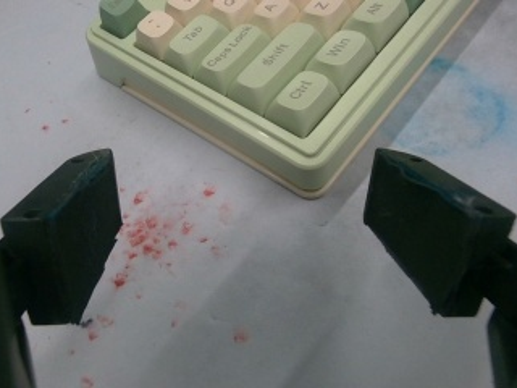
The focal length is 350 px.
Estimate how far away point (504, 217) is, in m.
0.069
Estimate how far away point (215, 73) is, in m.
0.136
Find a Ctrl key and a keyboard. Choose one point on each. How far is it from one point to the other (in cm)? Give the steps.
Ctrl key: at (304, 101), depth: about 12.0 cm
Keyboard: at (280, 75), depth: about 12.9 cm
Gap across the image: about 1.4 cm
Depth gap = 12.9 - 12.0 = 0.9 cm
Total distance = sqrt(gap across the image^2 + depth gap^2) = sqrt(1.4^2 + 0.9^2) = 1.7 cm
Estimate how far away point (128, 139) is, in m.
0.174
